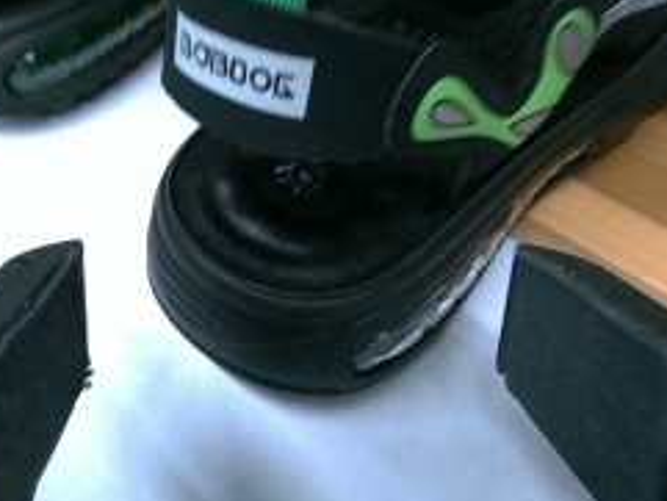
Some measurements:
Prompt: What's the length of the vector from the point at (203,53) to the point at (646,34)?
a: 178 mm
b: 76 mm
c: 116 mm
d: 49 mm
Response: c

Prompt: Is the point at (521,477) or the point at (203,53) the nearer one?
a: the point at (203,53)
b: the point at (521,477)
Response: a

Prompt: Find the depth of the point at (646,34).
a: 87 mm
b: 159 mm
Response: b

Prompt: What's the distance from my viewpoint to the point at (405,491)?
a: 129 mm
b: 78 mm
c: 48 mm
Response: a

